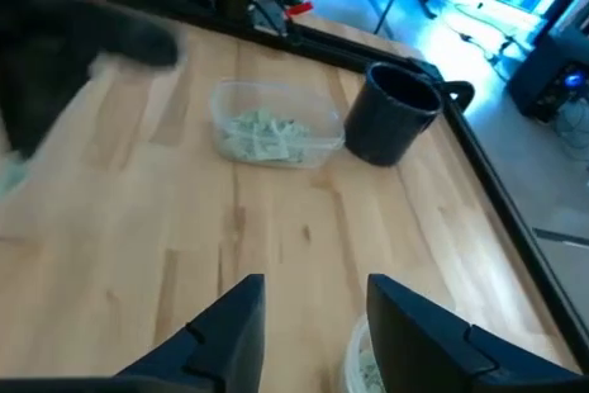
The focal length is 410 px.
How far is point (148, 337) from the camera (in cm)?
28.4
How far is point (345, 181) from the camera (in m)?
0.473
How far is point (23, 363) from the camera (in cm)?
24.8
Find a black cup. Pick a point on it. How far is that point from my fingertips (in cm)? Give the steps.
Where the fingertips would meet: pixel (326, 295), depth: about 10.9 cm
Black cup: pixel (397, 107), depth: about 45.1 cm
Ahead = object depth - fingertip depth = 45.1 - 10.9 = 34.2 cm
Right of the fingertips: about 11.1 cm
Down from the fingertips: about -14.8 cm
Distance = sqrt(ahead^2 + right^2 + down^2) = sqrt(34.2^2 + 11.1^2 + (-14.8)^2) = 38.9 cm
